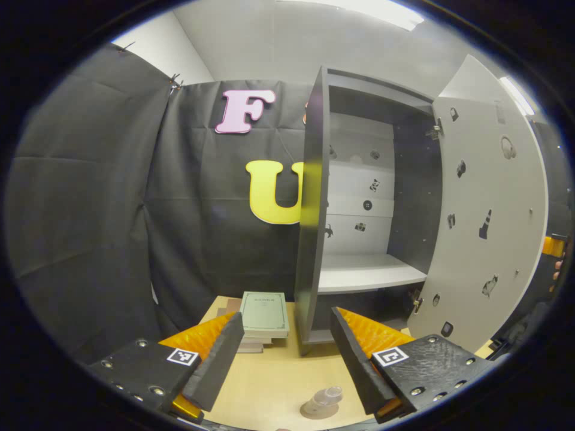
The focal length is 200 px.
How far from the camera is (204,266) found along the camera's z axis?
842 millimetres

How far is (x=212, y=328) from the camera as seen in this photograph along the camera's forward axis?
107 mm

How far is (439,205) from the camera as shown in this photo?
42.8 cm

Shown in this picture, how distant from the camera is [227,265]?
2.805 ft

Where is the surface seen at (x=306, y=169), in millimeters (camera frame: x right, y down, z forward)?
(63, -174, 621)

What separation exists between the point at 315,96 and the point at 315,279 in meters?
0.577

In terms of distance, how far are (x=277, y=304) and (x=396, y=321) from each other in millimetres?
450

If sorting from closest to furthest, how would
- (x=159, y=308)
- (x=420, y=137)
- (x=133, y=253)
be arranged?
1. (x=420, y=137)
2. (x=133, y=253)
3. (x=159, y=308)

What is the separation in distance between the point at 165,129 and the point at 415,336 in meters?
1.477

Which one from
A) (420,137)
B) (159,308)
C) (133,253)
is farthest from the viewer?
(159,308)

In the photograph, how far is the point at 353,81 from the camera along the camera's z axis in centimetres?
39.0

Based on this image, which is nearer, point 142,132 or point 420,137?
point 420,137

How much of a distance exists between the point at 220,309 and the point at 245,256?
0.306 m

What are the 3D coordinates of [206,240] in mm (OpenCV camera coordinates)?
(-381, 133, 843)

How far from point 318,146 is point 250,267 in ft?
2.256

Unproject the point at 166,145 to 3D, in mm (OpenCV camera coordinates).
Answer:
(-621, -410, 778)

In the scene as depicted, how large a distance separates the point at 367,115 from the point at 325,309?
854 mm

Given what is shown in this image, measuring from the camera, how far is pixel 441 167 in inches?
16.27

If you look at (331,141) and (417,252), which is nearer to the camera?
(417,252)

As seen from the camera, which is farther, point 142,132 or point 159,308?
point 159,308

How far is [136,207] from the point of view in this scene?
2.215 ft

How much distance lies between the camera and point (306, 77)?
0.900 meters

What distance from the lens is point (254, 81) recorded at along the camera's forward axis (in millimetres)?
876
